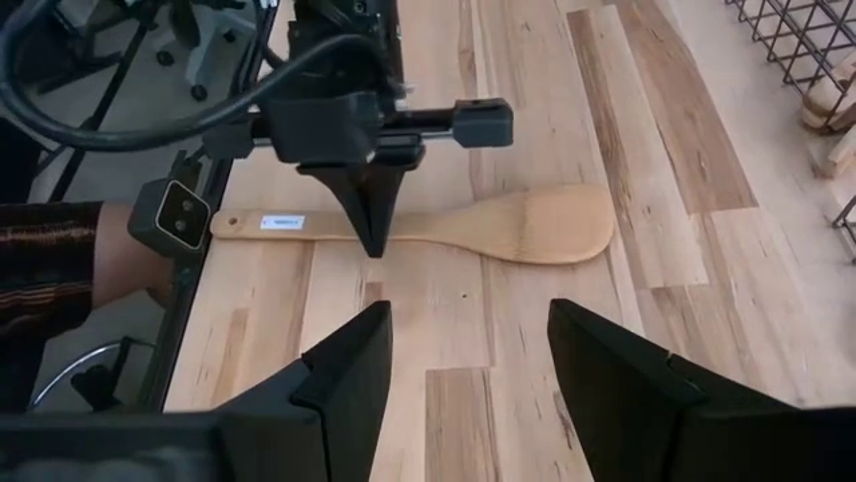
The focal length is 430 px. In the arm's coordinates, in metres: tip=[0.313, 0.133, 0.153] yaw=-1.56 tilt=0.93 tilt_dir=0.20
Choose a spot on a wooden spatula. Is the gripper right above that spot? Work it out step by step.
Wooden spatula: pixel (542, 226)
Where the gripper would land: (527, 419)
Offset right in the picture: about 0.023 m
Offset up in the picture: about 0.124 m
Picture right, in the arm's axes = (cos(yaw), sin(yaw)) = (cos(-1.56), sin(-1.56)) = (0.011, -1.000)
Picture up, in the arm's axes = (-sin(yaw), cos(yaw)) = (1.000, 0.011)
Move = offset right * picture right + offset up * picture up = 0.023 * (0.011, -1.000) + 0.124 * (1.000, 0.011) = (0.124, -0.022) m
Goal = tip + move = (0.313, 0.133) + (0.124, -0.022) = (0.437, 0.111) m
Distance to move = sqrt(0.124^2 + (-0.022)^2) = 0.126 m
Lined up (within 0.02 m)? 0.126 >= 0.02, so no
